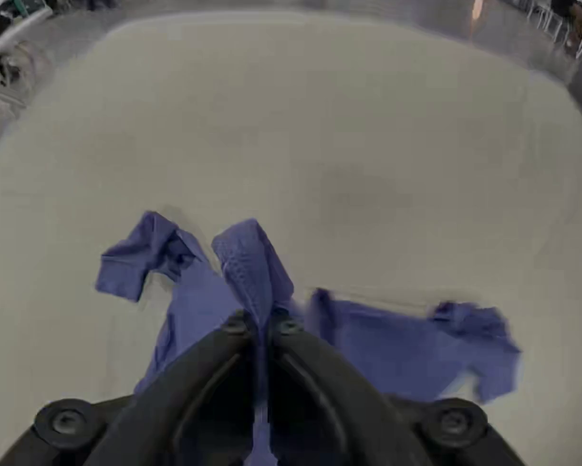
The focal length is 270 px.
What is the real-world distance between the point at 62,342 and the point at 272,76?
0.63 m

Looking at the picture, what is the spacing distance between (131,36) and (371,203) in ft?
3.40

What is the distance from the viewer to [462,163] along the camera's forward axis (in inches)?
16.02

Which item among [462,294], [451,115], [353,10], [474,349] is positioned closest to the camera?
[474,349]

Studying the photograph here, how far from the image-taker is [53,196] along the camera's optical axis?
386 millimetres

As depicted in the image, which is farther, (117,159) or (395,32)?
(395,32)

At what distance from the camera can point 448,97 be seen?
48.5 centimetres

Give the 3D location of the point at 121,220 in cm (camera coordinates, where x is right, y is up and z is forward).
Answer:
(-26.0, 1.3, 36.4)

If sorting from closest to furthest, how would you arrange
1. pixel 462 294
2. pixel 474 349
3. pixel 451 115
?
pixel 474 349 < pixel 462 294 < pixel 451 115

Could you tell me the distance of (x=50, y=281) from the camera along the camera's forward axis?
0.32 metres

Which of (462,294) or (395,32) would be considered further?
(395,32)

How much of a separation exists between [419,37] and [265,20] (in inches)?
19.14

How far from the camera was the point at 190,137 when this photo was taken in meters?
0.43

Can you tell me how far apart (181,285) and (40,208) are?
37.6cm

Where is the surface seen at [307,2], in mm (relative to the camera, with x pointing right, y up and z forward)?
(229, 2122, 1903)

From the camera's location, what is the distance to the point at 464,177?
39.4 cm

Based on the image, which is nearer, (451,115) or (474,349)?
(474,349)

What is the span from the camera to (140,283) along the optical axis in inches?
12.06

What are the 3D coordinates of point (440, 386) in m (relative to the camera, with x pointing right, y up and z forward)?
(0.149, -0.153, 0.218)

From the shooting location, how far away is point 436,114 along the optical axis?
18.01 inches

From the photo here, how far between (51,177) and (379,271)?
63.2 centimetres

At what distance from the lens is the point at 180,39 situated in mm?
633

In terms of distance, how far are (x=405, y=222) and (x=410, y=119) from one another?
0.22 m
